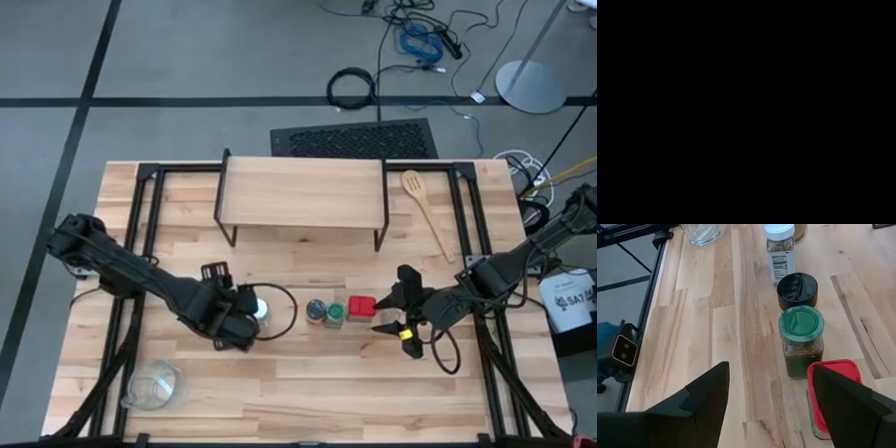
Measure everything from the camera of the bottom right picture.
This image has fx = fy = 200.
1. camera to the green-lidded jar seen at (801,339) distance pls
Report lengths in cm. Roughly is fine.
19
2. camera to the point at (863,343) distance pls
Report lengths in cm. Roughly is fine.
28
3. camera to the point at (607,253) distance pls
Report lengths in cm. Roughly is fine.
230
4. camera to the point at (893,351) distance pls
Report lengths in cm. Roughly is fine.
27
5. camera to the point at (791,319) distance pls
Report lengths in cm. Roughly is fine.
21
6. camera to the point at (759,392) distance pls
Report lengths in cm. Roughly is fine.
28
